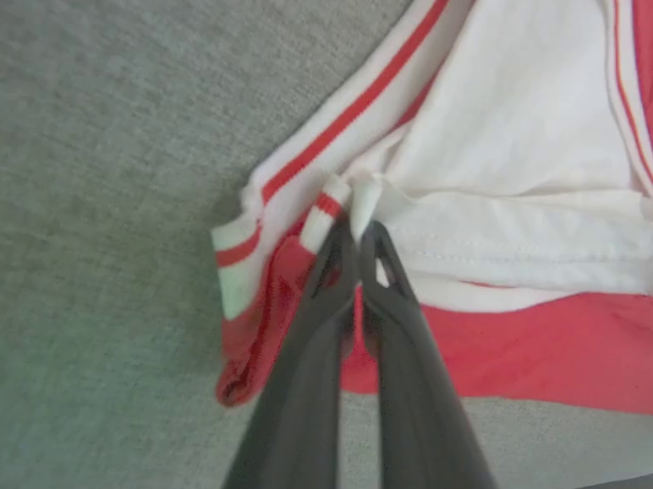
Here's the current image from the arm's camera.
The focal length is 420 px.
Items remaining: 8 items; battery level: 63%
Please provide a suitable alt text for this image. A dark two-fingered gripper is positioned at a bunched red and white piece of fabric on a greyish surface.
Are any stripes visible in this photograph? Yes, stripes are visible in the photograph.
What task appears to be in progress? The gripper appears to be grasping or handling a piece of fabric, possibly in order to fold or move it.
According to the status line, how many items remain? The status line states that 8 items remain.
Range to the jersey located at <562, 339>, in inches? 7.3 inches.
